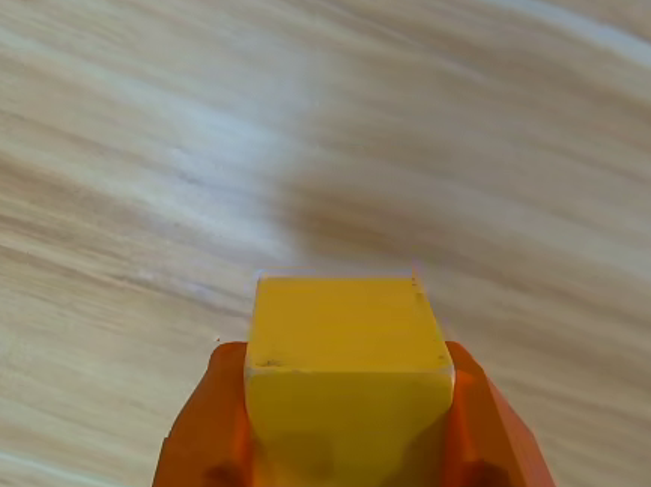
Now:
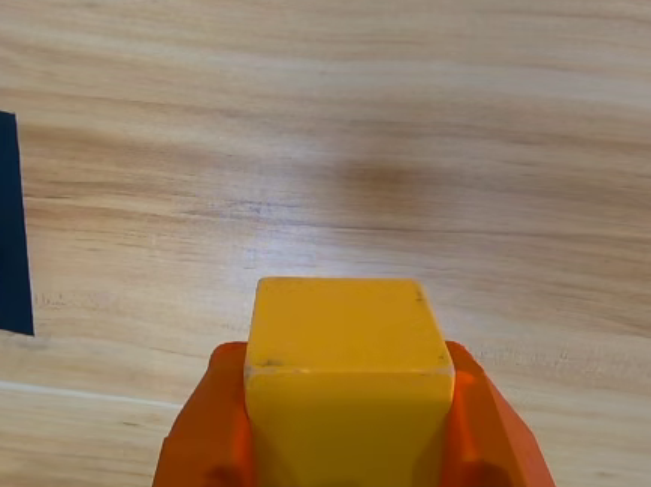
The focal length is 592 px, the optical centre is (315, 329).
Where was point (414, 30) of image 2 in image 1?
[431, 140]
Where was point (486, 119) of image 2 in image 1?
[486, 257]
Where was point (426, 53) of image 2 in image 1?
[438, 168]
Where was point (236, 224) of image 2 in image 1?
[171, 302]
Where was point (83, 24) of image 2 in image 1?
[10, 19]
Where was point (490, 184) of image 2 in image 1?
[472, 324]
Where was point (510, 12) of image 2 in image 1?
[545, 149]
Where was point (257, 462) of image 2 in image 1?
moved
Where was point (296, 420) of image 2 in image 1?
moved
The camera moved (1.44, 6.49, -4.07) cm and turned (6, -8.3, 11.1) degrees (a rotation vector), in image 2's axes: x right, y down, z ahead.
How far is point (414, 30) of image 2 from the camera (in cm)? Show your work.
Match in image 1: (431, 140)
Lens distortion: small
Without the rotation = (431, 140) rotated by (-6, 8.3, -11.1) degrees = (484, 174)
Parallax in y = 174 - 30 = 144 px
Pixels from centre = 174 - 329 = -155 px
Depth = (focal length * move down - pixels from centre * move ahead) / parallax = (592 * 6.49 - (-155) * (-4.07)) / 144 = (3842.08 - 630.85) / 144 = 3211.23 / 144 = 22.3 cm
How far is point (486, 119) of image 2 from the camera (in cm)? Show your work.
Match in image 1: (486, 257)
Lens distortion: small
Without the rotation = (486, 257) rotated by (-6, 8.3, -11.1) degrees = (569, 276)
Parallax in y = 276 - 119 = 157 px
Pixels from centre = 276 - 329 = -53 px
Depth = (focal length * move down - pixels from centre * move ahead) / parallax = (592 * 6.49 - (-53) * (-4.07)) / 157 = (3842.08 - 215.71) / 157 = 3626.37 / 157 = 23.1 cm
